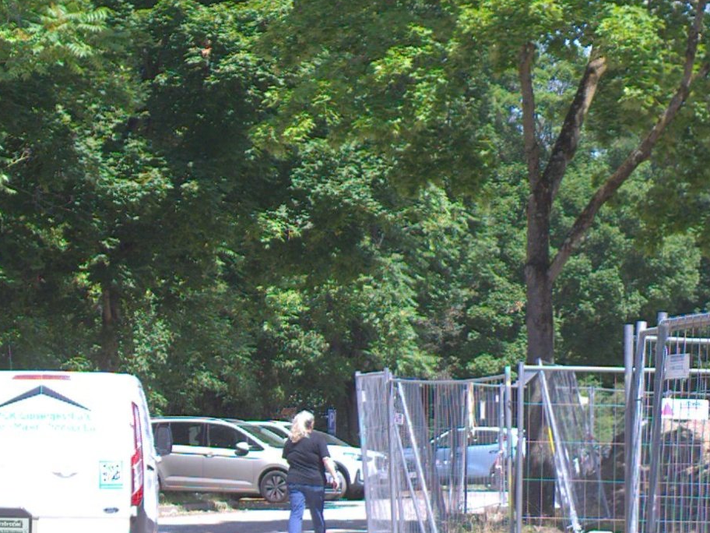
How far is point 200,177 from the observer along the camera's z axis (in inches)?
1588

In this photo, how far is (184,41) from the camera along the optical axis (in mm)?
39973

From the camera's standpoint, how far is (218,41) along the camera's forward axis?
3944 centimetres

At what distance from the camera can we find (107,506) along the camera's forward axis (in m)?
22.3

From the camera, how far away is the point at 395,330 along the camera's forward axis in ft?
212

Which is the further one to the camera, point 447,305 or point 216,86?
point 447,305

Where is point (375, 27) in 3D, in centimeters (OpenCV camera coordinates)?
(23, -272, 3068)

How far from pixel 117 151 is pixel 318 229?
171 inches

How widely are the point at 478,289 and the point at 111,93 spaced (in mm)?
31836

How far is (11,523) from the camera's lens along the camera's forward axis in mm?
22155

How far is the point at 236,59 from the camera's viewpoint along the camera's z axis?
39682 mm

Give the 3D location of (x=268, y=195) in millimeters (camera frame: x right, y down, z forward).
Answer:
(-1380, -1127, 42442)

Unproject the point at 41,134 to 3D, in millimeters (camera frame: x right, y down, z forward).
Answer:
(-3930, -1648, 33418)

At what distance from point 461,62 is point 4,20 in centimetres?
545

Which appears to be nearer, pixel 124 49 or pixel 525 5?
pixel 525 5

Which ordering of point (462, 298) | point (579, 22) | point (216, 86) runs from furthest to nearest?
point (462, 298), point (216, 86), point (579, 22)

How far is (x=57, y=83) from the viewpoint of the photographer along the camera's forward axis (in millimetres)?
33604

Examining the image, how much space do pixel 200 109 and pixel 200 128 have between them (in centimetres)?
489

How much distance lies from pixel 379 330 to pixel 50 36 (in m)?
35.6

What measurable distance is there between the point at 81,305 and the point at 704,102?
593 inches

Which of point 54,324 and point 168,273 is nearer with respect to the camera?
point 168,273

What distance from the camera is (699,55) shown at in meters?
33.9

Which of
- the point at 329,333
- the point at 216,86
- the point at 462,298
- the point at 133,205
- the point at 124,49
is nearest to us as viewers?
the point at 124,49
